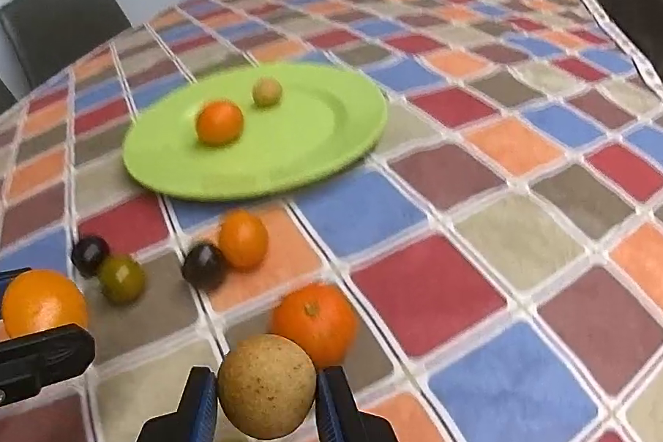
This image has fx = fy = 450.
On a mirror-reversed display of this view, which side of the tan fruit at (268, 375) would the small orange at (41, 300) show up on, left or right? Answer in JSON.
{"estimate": "right"}

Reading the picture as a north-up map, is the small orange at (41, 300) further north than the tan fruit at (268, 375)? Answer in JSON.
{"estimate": "yes"}

